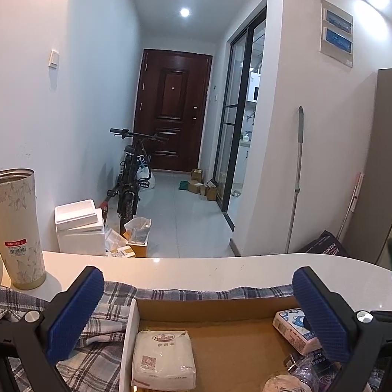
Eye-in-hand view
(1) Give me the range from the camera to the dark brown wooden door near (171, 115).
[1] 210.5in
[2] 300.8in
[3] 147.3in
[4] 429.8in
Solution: 3
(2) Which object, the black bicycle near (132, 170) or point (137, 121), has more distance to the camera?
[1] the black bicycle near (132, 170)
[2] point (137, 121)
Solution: 2
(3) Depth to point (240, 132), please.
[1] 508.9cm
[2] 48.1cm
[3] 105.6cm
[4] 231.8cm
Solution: 4
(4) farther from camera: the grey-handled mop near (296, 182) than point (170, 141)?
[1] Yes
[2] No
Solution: 2
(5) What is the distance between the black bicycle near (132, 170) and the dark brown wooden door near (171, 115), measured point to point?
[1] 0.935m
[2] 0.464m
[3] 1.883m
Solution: 3
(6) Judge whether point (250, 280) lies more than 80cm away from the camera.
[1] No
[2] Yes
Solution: 1
